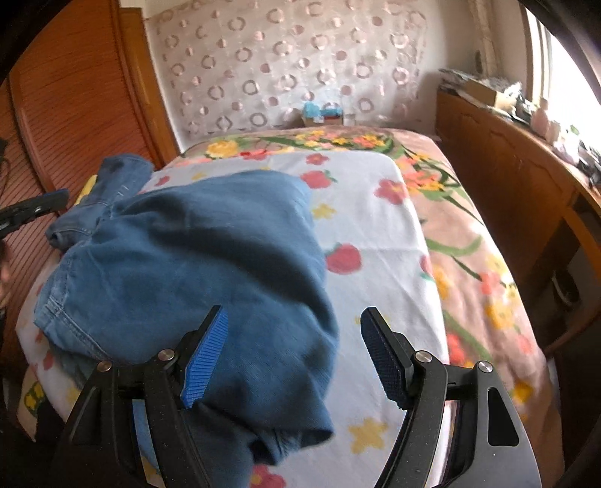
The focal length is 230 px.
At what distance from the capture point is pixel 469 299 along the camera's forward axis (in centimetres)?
39.3

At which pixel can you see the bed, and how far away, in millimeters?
(376, 210), 238 millimeters

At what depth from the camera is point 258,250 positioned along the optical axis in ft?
0.492

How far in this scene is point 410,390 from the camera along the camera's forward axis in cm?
5.9

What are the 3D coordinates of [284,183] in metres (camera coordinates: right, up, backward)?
(-0.009, 0.059, -0.200)

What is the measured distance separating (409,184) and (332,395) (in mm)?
788

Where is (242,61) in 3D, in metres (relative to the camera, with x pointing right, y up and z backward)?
(-0.423, 1.536, -1.402)

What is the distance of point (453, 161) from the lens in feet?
4.502

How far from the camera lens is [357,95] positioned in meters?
1.533

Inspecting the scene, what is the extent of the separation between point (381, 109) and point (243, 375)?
2.031 m

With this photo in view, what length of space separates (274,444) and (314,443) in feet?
0.078

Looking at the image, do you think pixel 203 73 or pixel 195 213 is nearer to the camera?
pixel 195 213

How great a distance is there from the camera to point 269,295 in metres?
0.141

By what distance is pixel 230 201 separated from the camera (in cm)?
17.7

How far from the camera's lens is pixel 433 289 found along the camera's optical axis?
163mm

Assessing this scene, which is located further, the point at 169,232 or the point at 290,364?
the point at 169,232

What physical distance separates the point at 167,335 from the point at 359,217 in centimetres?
20.5
